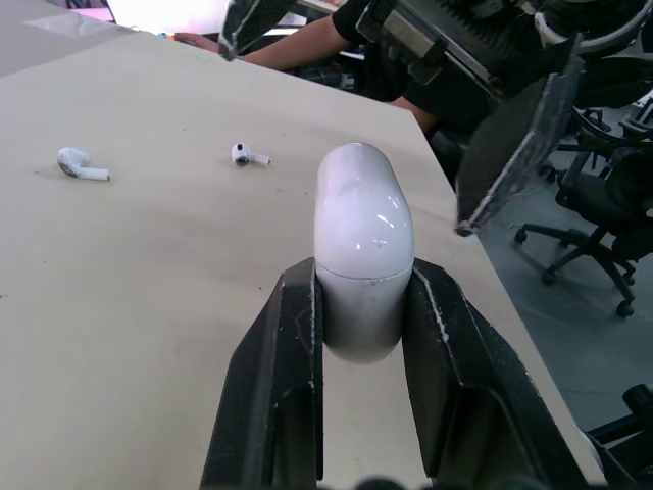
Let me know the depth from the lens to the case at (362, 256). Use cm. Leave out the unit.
7.4

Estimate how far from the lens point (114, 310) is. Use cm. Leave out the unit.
15.9

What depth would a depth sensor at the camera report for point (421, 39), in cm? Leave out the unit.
13.6

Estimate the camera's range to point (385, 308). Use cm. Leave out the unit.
7.8

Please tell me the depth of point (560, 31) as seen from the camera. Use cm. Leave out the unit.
12.6

